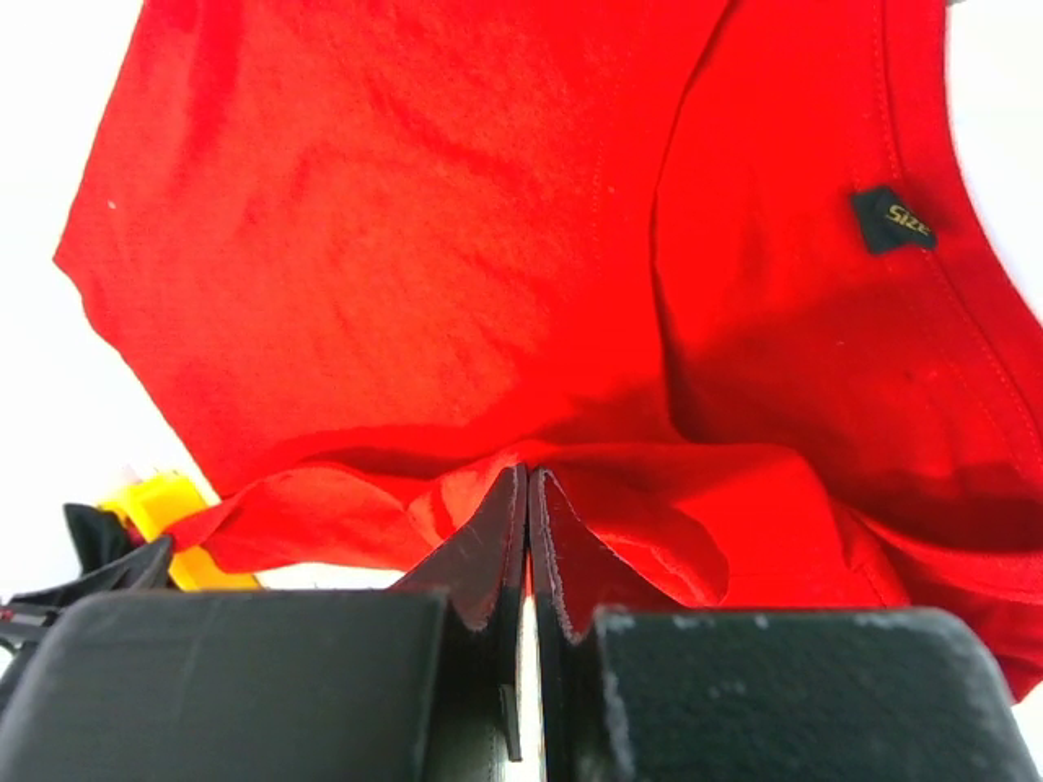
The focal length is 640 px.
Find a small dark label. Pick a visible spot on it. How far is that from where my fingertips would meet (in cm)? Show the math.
Where the fingertips would meet: at (528, 478), depth ~ 14.9 cm
Small dark label: at (888, 224), depth ~ 14.8 cm
Forward = object depth - fingertip depth = 14.8 - 14.9 = -0.1 cm
Right of the fingertips ~ 8.4 cm
Down from the fingertips ~ -5.9 cm
Distance = sqrt(forward**2 + right**2 + down**2) = sqrt((-0.1)**2 + 8.4**2 + (-5.9)**2) = 10.3 cm
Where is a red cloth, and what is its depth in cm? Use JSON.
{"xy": [400, 248], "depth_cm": 26.9}
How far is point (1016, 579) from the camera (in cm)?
17.0
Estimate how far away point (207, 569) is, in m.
0.566
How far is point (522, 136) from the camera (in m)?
0.204
